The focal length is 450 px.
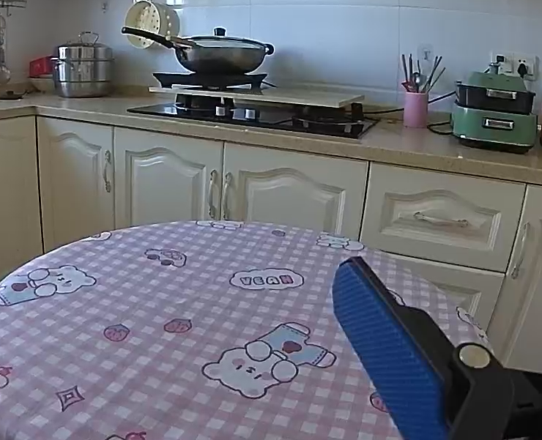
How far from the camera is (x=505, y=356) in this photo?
107.2cm

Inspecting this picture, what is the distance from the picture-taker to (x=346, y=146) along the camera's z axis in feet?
3.580

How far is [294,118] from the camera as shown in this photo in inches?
53.60

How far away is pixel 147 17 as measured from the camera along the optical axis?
1787 mm

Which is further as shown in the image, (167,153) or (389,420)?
(167,153)

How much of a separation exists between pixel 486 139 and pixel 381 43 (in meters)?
0.625

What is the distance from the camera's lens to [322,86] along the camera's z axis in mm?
1630

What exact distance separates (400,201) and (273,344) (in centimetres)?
71.1

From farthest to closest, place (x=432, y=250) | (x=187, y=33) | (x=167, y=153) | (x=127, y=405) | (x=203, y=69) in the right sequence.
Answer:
(x=187, y=33) → (x=203, y=69) → (x=167, y=153) → (x=432, y=250) → (x=127, y=405)

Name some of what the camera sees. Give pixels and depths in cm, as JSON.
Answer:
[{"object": "table", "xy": [189, 353], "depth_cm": 43.5}]

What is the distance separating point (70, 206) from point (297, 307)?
1280 millimetres

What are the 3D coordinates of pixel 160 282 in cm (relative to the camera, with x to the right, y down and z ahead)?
(-13.6, 8.2, 56.1)

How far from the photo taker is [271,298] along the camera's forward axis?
1.823ft

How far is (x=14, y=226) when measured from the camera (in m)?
1.525

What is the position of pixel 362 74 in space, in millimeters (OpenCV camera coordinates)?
(347, -504, 1562)

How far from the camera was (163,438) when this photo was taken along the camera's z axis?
322mm

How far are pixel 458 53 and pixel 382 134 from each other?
49.8 cm

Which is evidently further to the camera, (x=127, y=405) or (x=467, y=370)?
(x=127, y=405)
